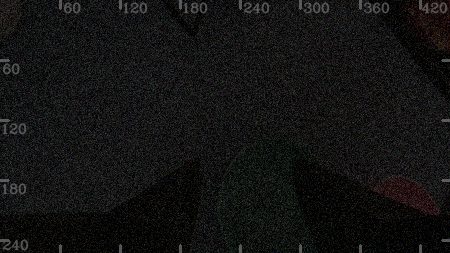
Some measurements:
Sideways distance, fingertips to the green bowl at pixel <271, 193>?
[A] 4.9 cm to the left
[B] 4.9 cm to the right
B
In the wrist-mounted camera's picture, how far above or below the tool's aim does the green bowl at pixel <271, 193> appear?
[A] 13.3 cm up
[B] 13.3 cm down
B
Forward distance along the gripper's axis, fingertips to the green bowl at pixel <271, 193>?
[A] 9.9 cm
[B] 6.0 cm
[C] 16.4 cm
C
